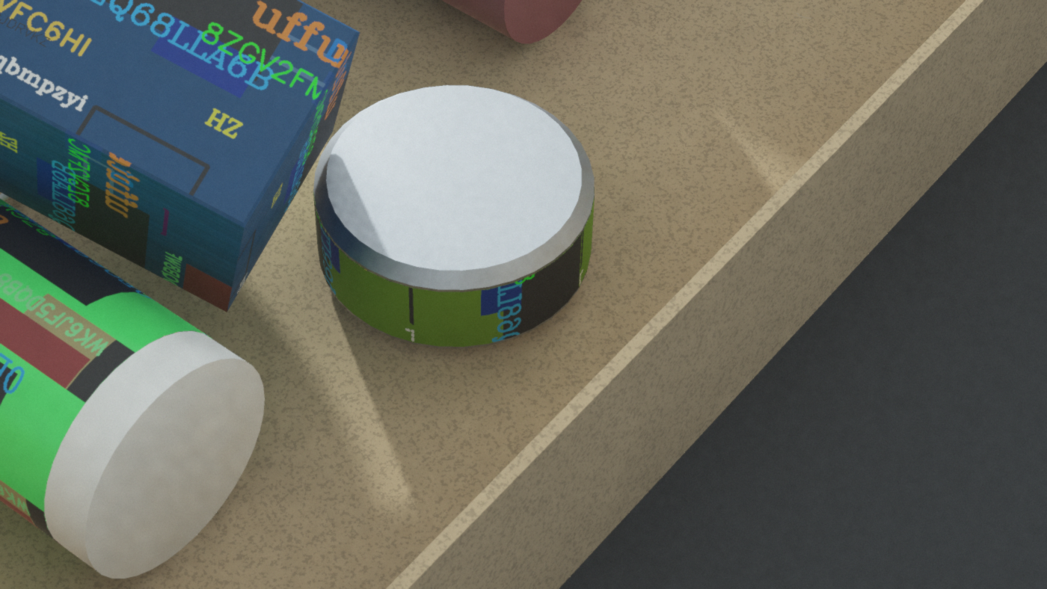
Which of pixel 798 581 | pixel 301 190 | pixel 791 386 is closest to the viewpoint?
pixel 798 581

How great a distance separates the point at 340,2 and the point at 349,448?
0.630 feet

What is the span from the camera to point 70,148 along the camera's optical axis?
606mm

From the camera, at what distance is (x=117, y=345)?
1.943ft

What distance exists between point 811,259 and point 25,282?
228 millimetres

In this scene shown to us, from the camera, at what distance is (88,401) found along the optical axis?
22.97 inches

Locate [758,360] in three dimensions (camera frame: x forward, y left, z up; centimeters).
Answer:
(67.6, -7.0, -2.0)

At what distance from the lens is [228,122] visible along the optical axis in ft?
1.991

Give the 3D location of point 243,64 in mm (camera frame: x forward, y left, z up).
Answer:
(613, 76, 62)

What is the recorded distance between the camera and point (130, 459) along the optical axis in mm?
586

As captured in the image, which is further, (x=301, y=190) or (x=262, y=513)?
(x=301, y=190)

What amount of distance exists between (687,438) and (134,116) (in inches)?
7.25

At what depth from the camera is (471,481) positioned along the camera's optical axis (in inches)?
25.60

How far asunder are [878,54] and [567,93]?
10.8cm

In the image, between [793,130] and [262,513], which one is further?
[793,130]

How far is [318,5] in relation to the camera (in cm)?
78.0

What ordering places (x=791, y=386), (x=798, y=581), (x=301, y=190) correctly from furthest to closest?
(x=301, y=190) > (x=791, y=386) > (x=798, y=581)

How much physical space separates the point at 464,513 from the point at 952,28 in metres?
0.227

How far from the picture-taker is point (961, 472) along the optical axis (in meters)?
0.659

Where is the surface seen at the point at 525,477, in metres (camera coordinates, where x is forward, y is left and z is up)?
(0.567, 0.000, -0.046)

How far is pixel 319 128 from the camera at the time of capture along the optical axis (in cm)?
64.9

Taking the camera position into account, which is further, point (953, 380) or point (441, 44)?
point (441, 44)

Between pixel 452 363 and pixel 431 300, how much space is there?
1.04 inches
